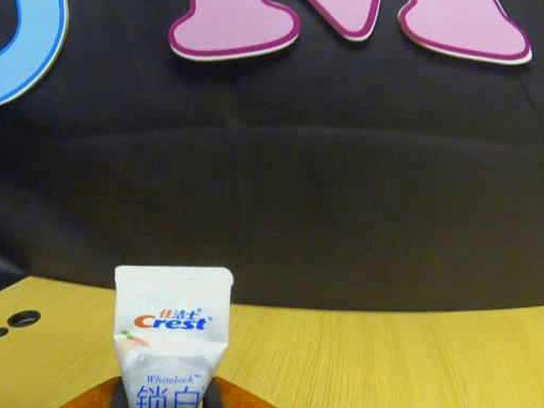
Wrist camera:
Measured in 3D, the distance from the point at [270, 287] to the point at [53, 87] is 0.38 m.
The camera sees the point at [30, 288] at a depth of 0.43 m.
The Euclidean distance from the point at [30, 288] to the point at [175, 25] measures 0.48 m.
Taking depth into account, the point at [312, 42] and the point at [441, 350] are 0.37 m apart.
Of the point at [441, 350] and the point at [270, 287], the more remote from the camera is the point at [270, 287].
The distance between the lens and the point at [175, 25] is 0.29 m.
The camera sees the point at [312, 42] at a depth of 0.29 m.
The range from the camera to the point at [53, 87] is 0.32 m.
